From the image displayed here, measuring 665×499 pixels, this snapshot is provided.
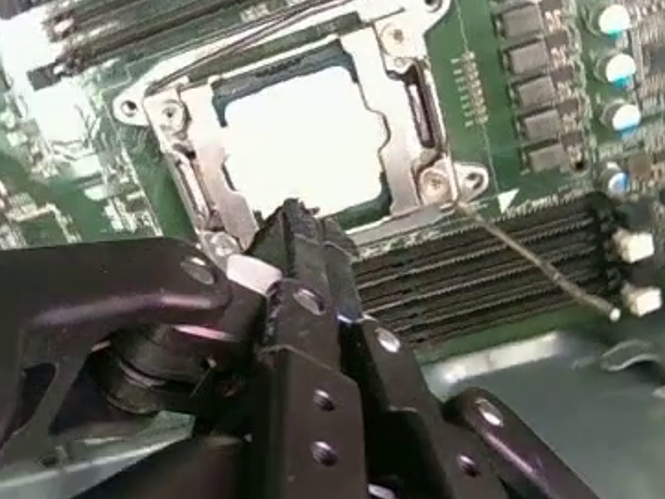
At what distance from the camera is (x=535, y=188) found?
23.9cm

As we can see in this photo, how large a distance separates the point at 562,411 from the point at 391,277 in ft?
0.223

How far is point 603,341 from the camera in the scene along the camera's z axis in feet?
0.832

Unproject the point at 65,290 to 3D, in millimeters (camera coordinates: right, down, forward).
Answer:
(-33, 5, 88)

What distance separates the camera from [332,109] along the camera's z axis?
217 millimetres

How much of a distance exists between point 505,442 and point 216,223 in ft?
0.471

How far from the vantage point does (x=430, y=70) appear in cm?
21.6

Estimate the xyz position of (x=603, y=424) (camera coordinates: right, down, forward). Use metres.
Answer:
(0.080, 0.052, 0.223)

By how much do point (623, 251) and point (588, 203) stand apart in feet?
0.061

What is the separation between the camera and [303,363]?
97 mm

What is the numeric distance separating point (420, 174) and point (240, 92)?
0.197 feet

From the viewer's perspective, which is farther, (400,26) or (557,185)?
(557,185)

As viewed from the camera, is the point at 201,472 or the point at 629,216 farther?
the point at 629,216

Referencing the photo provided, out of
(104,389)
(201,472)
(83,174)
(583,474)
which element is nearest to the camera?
(201,472)

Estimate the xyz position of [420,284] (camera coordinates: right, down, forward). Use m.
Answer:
(0.029, 0.012, 0.249)

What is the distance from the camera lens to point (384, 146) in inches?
8.79

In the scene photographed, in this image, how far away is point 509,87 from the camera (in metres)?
0.223

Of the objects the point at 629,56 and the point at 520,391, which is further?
the point at 520,391

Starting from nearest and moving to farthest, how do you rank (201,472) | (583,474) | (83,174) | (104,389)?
(201,472) → (104,389) → (583,474) → (83,174)

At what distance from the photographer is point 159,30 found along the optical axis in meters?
0.210

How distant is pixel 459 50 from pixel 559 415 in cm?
11.4

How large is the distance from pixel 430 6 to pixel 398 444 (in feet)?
0.495

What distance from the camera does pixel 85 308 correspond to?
88mm
